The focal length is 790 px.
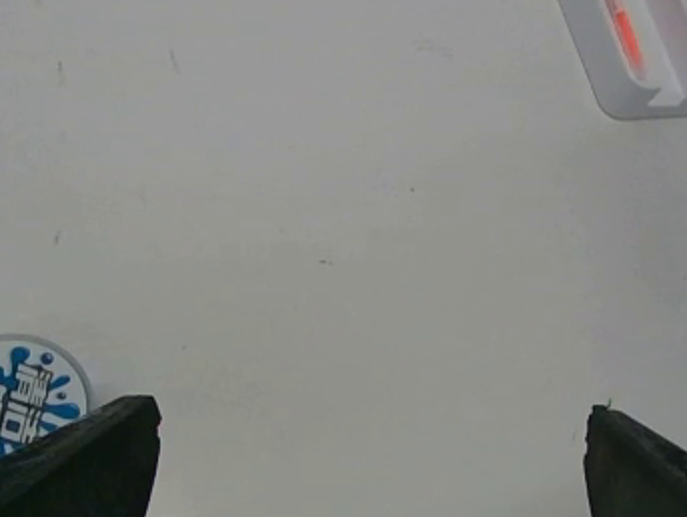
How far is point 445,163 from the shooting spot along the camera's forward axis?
50.3 cm

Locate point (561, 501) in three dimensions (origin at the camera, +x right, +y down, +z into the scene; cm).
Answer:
(12.3, 13.7, 42.5)

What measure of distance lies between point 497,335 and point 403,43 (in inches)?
8.23

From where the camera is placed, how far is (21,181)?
0.43 metres

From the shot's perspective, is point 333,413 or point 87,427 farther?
point 333,413

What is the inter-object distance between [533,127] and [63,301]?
319 millimetres

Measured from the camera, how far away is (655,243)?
0.52 meters

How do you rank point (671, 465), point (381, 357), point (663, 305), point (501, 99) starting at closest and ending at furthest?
point (671, 465) < point (381, 357) < point (663, 305) < point (501, 99)

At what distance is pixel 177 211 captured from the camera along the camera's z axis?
443 mm

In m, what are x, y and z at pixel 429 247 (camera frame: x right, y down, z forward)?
(0.052, -0.006, 0.474)

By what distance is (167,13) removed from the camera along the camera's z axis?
0.50 meters

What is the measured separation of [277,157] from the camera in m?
0.47

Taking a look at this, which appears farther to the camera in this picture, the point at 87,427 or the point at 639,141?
the point at 639,141

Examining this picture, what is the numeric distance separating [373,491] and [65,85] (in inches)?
11.08

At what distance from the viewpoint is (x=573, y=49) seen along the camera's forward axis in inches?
22.66

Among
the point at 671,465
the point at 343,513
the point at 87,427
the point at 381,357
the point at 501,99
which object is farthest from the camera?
the point at 501,99

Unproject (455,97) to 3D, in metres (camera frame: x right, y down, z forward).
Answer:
(0.075, -0.106, 0.528)

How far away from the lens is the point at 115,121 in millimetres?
457

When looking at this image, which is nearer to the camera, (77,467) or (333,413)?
(77,467)

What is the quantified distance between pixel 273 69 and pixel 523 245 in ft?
0.62

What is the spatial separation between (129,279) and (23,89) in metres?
0.12

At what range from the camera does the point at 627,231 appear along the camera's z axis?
51.8 cm
